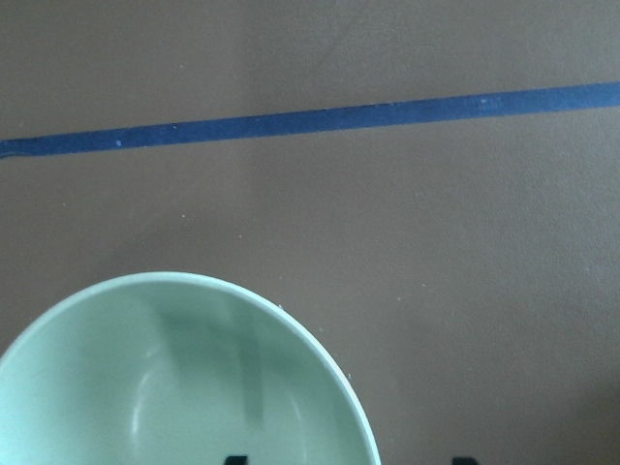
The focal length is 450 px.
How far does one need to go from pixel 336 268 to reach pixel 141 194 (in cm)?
9.5

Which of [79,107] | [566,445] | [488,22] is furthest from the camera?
[79,107]

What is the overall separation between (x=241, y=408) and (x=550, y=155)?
6.38 inches

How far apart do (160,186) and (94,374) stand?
0.273 feet

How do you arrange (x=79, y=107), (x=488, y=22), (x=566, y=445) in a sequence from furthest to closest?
(x=79, y=107), (x=488, y=22), (x=566, y=445)

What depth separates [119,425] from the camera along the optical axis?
18.2 cm

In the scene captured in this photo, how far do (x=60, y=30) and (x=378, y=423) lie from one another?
23.5 cm

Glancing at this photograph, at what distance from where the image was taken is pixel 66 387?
0.549 feet

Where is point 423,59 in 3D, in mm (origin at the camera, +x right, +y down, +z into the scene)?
(49, -74, 194)

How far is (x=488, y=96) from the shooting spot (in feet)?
0.618

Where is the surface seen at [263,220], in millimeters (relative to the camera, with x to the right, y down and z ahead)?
(-21, -5, 196)

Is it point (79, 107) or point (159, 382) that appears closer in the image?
point (159, 382)

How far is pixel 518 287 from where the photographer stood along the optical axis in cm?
17.9

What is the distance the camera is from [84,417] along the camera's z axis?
0.175 m

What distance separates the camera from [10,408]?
157 mm

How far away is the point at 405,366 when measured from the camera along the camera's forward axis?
0.181 m

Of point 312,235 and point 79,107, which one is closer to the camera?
point 312,235

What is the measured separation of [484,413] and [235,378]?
0.326 feet

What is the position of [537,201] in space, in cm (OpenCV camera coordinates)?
(9.1, -1.2, 18.1)

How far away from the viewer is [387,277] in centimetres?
18.6

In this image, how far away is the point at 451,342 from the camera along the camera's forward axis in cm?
18.0

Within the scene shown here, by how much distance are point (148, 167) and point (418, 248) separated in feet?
0.413
